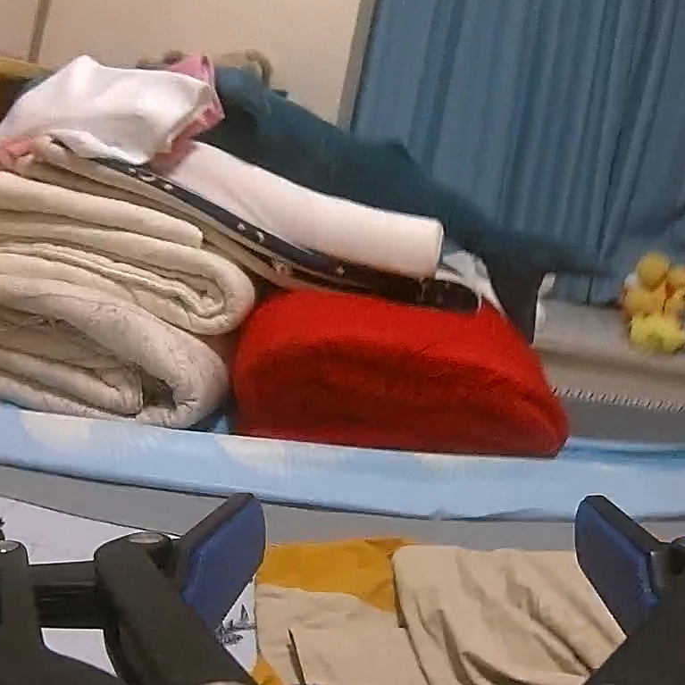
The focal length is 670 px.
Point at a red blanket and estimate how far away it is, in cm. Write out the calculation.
Pixel: (326, 367)
Endpoints: (234, 360), (548, 385)
Size in pixels = √((548 - 234)² + (385 - 360)²) = 315 px
True size ≈ 53.8 cm
Distance = focal length · true size / size in pixels = 670 · 53.8 / 315 = 114.4 cm
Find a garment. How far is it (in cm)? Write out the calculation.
Pixel: (266, 129)
Endpoints: (225, 105), (565, 271)
Size in pixels = √((565 - 225)² + (271 - 105)²) = 378 px
True size ≈ 72.8 cm
Distance = focal length · true size / size in pixels = 670 · 72.8 / 378 = 129.0 cm
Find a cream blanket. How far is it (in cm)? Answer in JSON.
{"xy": [4, 222], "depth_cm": 100.5}
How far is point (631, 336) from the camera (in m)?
1.749
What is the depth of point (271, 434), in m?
1.102
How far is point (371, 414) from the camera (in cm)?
110.8
